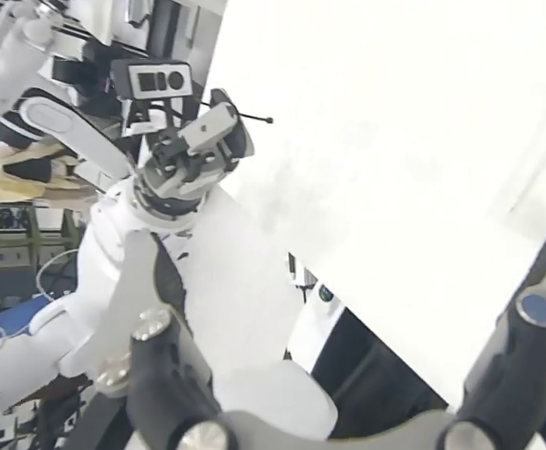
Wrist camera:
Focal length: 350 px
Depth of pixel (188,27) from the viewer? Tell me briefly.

Close to 2332 millimeters.

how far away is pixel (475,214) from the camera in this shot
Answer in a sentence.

It's 288 millimeters away.

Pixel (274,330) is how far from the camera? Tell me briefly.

Around 1884 millimeters.

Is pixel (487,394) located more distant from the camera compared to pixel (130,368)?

No.

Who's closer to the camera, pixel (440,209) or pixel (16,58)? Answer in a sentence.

The closer one is pixel (440,209).

